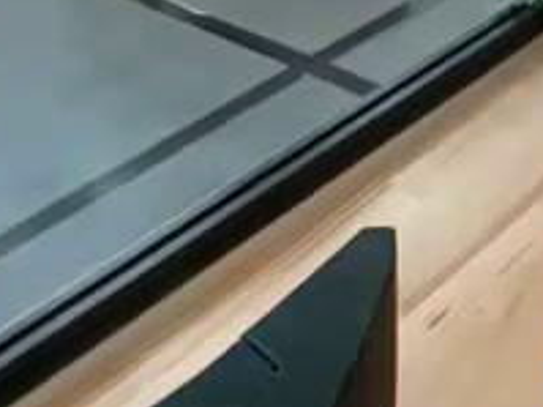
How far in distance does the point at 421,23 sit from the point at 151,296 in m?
2.249

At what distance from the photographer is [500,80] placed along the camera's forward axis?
1.715ft

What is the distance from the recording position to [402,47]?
2440 millimetres

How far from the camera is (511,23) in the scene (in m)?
0.547

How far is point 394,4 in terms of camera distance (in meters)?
2.668

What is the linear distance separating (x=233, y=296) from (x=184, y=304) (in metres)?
0.022

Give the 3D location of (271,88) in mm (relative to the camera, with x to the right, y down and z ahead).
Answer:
(6, -310, 2387)

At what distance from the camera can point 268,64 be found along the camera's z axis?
250.4 centimetres

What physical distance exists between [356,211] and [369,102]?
7.6 cm

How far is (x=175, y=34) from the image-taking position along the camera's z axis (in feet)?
9.088

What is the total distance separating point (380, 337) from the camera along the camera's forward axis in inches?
3.17

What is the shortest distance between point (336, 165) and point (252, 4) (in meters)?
2.445

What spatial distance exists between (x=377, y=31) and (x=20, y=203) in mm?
1078

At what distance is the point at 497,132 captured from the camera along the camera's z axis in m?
0.482

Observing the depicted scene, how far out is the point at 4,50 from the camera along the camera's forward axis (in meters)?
2.875

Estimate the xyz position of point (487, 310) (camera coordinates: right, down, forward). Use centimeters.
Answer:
(9.4, 4.6, 38.0)

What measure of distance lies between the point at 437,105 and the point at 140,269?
20.0 cm

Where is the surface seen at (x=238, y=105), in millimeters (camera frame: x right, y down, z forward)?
(-79, -261, 2351)
